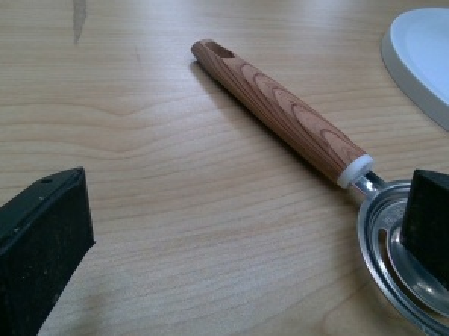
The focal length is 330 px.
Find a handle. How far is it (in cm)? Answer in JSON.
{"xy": [316, 140], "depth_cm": 14.6}
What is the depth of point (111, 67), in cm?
18.7
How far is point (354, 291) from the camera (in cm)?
12.1
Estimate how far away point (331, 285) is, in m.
0.122
